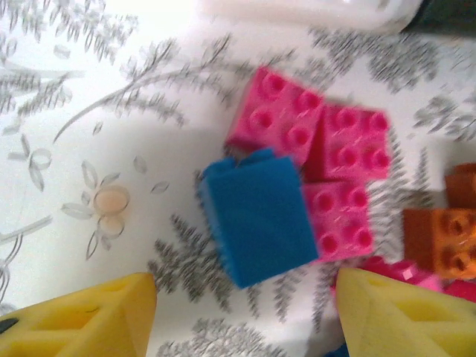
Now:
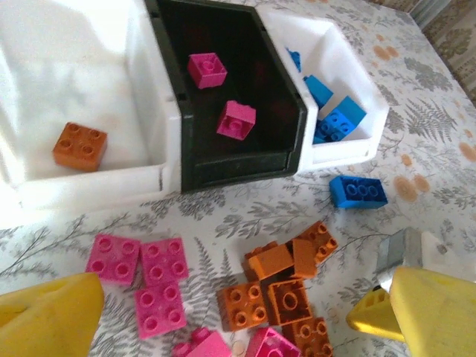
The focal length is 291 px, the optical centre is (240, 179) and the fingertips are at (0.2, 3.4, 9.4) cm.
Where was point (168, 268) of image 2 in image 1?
[363, 157]
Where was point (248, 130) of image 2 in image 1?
out of view
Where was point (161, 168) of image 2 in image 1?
out of view
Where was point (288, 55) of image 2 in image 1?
out of view
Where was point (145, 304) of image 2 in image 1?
[321, 211]
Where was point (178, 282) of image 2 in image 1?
[370, 184]
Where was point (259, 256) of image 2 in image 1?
out of view
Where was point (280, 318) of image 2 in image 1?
out of view
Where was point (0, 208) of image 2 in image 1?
out of view
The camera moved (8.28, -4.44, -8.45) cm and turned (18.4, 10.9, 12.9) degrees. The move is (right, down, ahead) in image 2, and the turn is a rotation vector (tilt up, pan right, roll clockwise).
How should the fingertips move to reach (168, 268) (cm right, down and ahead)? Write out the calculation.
In image 1: (363, 157)
Lens distortion: small
Without the rotation = (363, 157) rotated by (-18.4, -10.9, -12.9) degrees = (306, 230)
Parallax in x = 306 - 168 = 138 px
Pixels from centre = 306 - 240 = 66 px
Depth = (focal length * move right - pixels from centre * move ahead) / parallax = (291 * 8.28 - 66 * (-8.45)) / 138 = (2409.48 - (-557.7)) / 138 = 2967.18 / 138 = 21.5 cm
Right of the camera = (x - centre x) * depth / focal length = (168 - 240) * 21.5 / 291 = -5.3 cm
Down from the camera = (y - centre y) * depth / focal length = (268 - 179) * 21.5 / 291 = 6.6 cm
From the fingertips = (right, down, depth) - fingertips = (-5.3, 6.6, 21.5) - (0.2, 3.4, 9.4) = (-5.5, 3.2, 12.1) cm
Between the fingers? no
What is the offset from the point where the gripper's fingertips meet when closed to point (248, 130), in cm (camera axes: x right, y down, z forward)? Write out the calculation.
In image 1: out of view, so can't triangulate
Estimated depth ~ 30.6 cm
Right of the camera = (x - centre x) * depth / focal length = (248 - 240) * 30.6 / 291 = 0.8 cm
Down from the camera = (y - centre y) * depth / focal length = (130 - 179) * 30.6 / 291 = -5.2 cm
From the fingertips = (right, down, depth) - fingertips = (0.8, -5.2, 30.6) - (0.2, 3.4, 9.4) = (0.6, -8.6, 21.2) cm
Between the fingers? no
